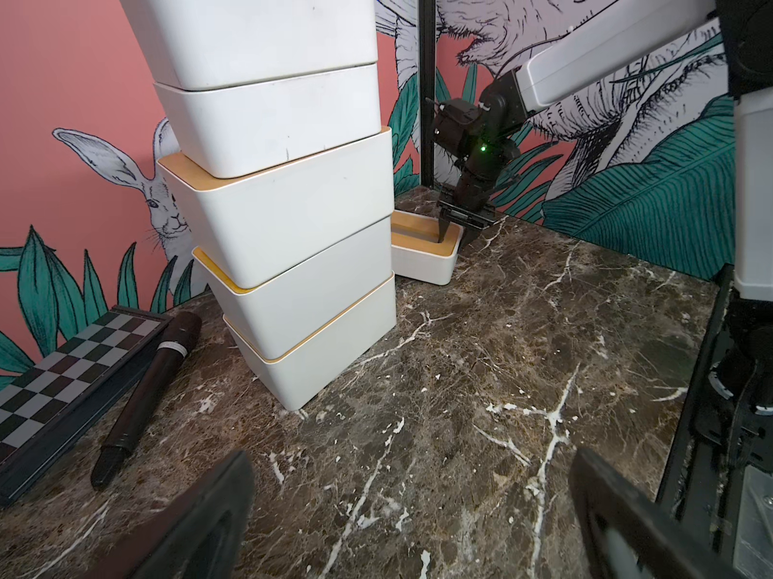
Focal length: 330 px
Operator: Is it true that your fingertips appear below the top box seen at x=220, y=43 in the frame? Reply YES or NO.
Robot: YES.
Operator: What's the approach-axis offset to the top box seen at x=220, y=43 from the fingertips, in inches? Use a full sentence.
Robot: Along where the gripper points, the separation between its tips and the top box seen at x=220, y=43 is 8.0 in.
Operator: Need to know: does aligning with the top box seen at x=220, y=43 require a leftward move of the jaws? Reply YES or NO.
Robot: YES.
